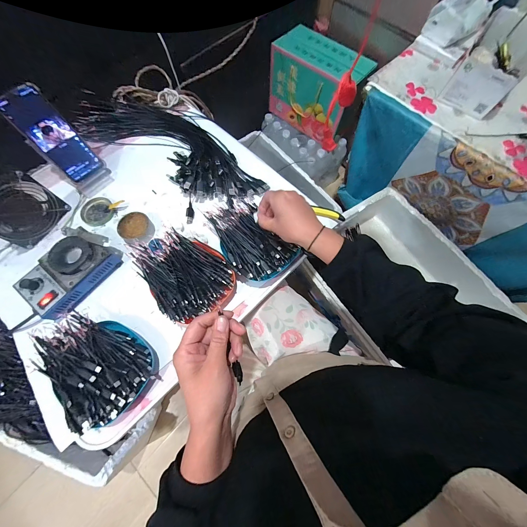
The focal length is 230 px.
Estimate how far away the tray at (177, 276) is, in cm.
42.3
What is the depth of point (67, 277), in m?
0.394
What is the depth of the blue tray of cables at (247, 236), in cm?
44.6
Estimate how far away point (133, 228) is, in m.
0.459
